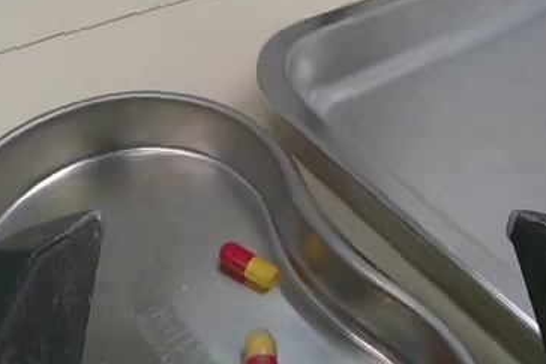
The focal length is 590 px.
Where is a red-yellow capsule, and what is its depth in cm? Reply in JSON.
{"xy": [237, 259], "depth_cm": 17.5}
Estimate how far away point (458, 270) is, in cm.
16.0
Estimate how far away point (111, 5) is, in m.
0.29
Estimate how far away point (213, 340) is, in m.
0.16
